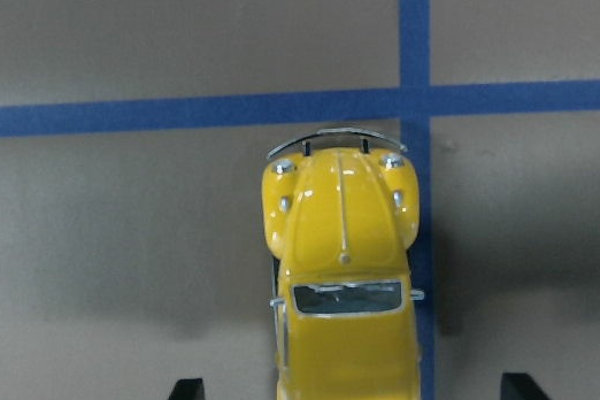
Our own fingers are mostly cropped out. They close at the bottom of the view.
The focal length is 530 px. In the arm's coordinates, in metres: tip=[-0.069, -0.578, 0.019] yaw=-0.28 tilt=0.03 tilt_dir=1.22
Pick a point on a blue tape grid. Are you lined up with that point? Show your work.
Blue tape grid: at (413, 102)
Where the gripper would land: (348, 396)
Gap right in the picture ≈ 0.025 m
Gap up in the picture ≈ 0.089 m
Picture right, in the arm's axes = (cos(yaw), sin(yaw)) = (cos(-0.28), sin(-0.28)) = (0.961, -0.276)
Picture up, in the arm's axes = (-sin(yaw), cos(yaw)) = (0.276, 0.961)
Move = gap right × picture right + gap up × picture up = 0.025 × (0.961, -0.276) + 0.089 × (0.276, 0.961) = (0.049, 0.079) m
New position = tip + move = (-0.069, -0.578) + (0.049, 0.079) = (-0.020, -0.499) m
Length of the move = √(0.049² + 0.079²) = 0.093 m
Lined up (within 0.02 m)? 0.093 ≥ 0.02, so no
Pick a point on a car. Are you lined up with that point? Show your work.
Car: at (339, 186)
Where the gripper would land: (348, 396)
Gap right in the picture ≈ -0.001 m
Gap up in the picture ≈ 0.063 m
Picture right, in the arm's axes = (cos(yaw), sin(yaw)) = (cos(-0.28), sin(-0.28)) = (0.961, -0.276)
Picture up, in the arm's axes = (-sin(yaw), cos(yaw)) = (0.276, 0.961)
Move = gap right × picture right + gap up × picture up = -0.001 × (0.961, -0.276) + 0.063 × (0.276, 0.961) = (0.016, 0.061) m
New position = tip + move = (-0.069, -0.578) + (0.016, 0.061) = (-0.053, -0.517) m
Length of the move = √(0.016² + 0.061²) = 0.063 m
Lined up (within 0.02 m)? 0.063 ≥ 0.02, so no
